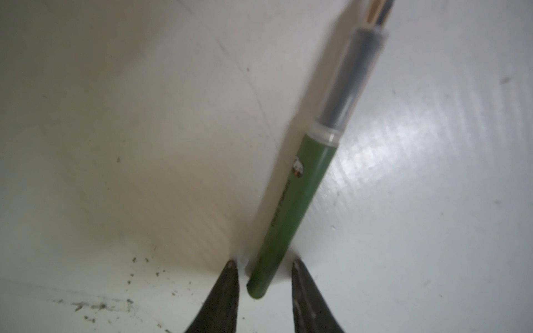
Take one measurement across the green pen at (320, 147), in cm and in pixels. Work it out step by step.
Actual size ≈ 1.2 cm
Edge pixels: (302, 139), (334, 154)
Size in the image = √((334 − 302)² + (154 − 139)²) = 35 px
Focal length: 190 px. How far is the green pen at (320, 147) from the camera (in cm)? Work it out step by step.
Depth = focal length × actual size ÷ size in the image = 190 × 1.2 ÷ 35 = 6.5 cm
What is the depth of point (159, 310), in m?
0.11
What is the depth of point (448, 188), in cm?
7.4
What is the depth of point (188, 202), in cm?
8.1
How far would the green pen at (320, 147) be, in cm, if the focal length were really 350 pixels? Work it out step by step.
Depth = focal length × actual size ÷ size in the image = 350 × 1.2 ÷ 35 = 12.0 cm
